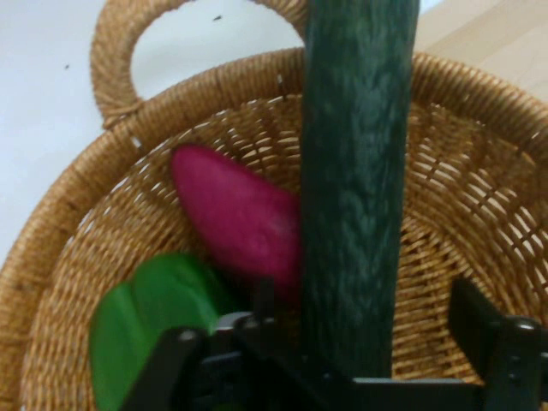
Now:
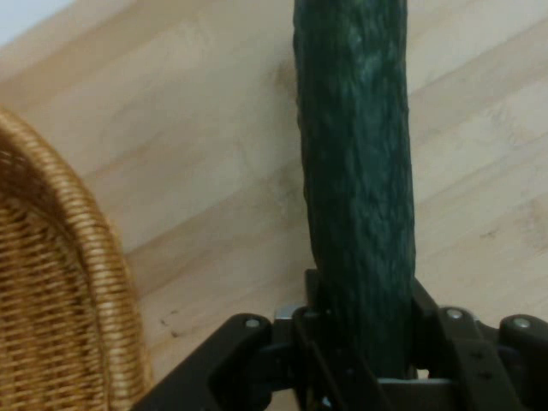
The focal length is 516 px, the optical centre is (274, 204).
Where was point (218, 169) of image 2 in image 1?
out of view
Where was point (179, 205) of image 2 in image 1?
out of view
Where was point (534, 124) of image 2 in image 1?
out of view
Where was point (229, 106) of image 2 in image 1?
out of view
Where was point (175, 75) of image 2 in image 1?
out of view
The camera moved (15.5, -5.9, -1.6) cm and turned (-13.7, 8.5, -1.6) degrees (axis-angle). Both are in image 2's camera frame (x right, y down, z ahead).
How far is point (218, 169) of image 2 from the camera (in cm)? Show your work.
Match in image 1: out of view, so can't triangulate
Depth ≈ 24.5 cm
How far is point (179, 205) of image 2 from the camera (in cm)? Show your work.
Match in image 1: out of view, so can't triangulate
Depth ≈ 24.1 cm
